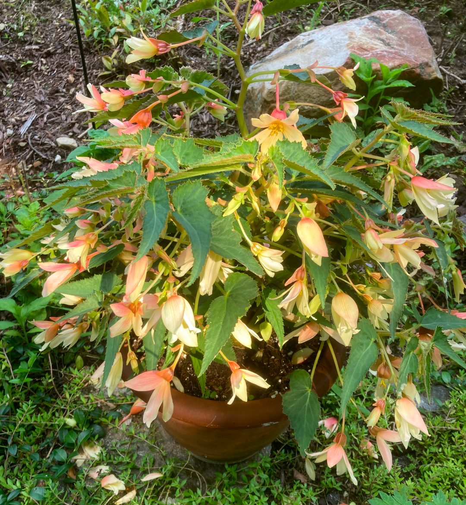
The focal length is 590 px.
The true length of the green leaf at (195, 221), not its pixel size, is 9.8 centimeters.
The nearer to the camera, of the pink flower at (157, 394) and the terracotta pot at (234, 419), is the pink flower.
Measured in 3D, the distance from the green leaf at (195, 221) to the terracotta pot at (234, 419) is 35.8 centimeters.
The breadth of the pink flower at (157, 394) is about 6.3 centimeters.
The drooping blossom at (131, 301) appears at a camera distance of 66.7 centimeters.
